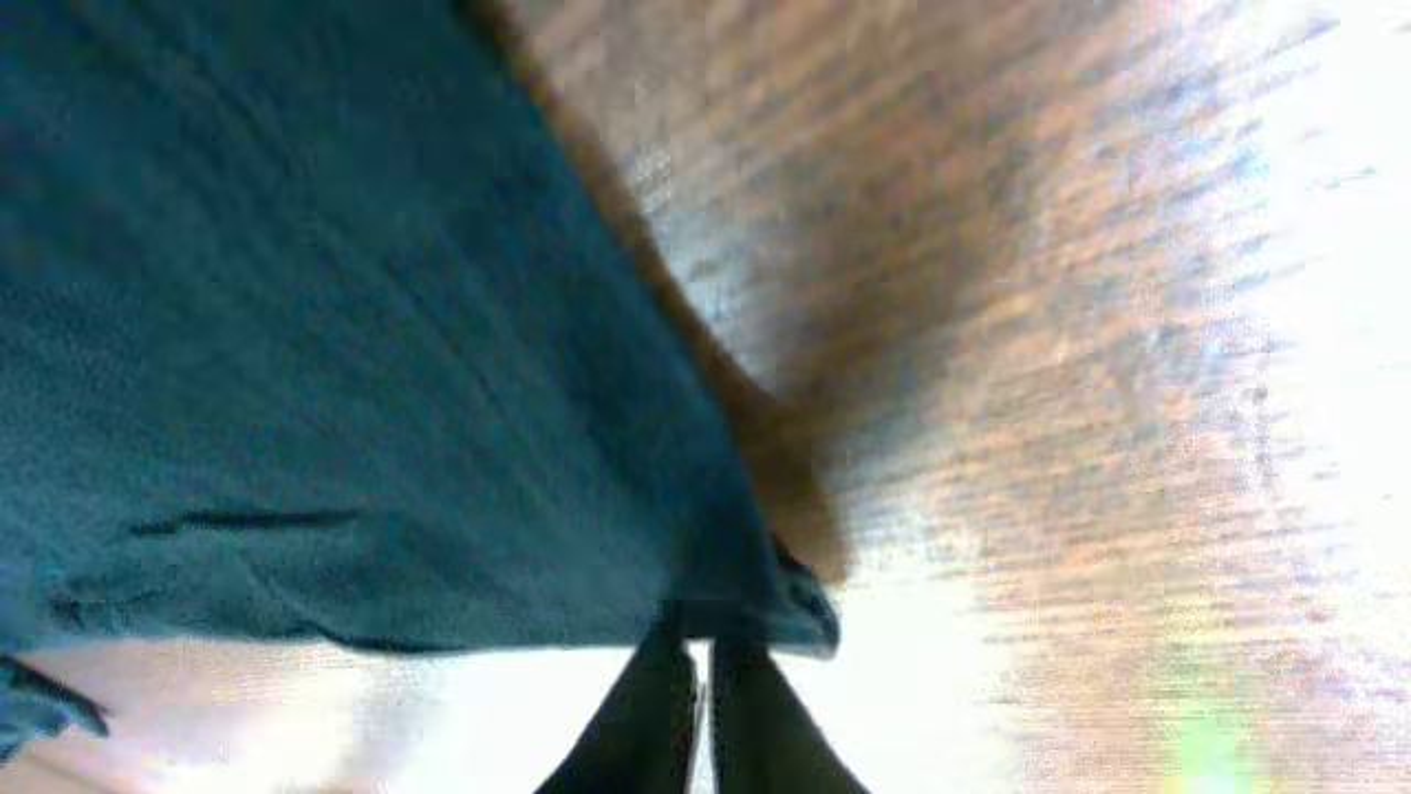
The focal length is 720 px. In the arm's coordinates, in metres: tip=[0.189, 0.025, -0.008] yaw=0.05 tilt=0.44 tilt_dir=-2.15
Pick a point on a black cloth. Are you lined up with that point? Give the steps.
Black cloth: at (364, 442)
Where the gripper would land: (706, 629)
Error right in the picture ≈ -0.044 m
Error up in the picture ≈ 0.025 m
Picture right, in the arm's axes = (cos(yaw), sin(yaw)) = (cos(0.05), sin(0.05)) = (0.999, 0.050)
Picture up, in the arm's axes = (-sin(yaw), cos(yaw)) = (-0.050, 0.999)
Move = error right · picture right + error up · picture up = -0.044 · (0.999, 0.050) + 0.025 · (-0.050, 0.999) = (-0.045, 0.023) m
Goal = tip + move = (0.189, 0.025) + (-0.045, 0.023) = (0.144, 0.048) m
Distance to move = √((-0.045)² + 0.023²) = 0.051 m
Lined up (within 0.02 m)? 0.051 ≥ 0.02, so no
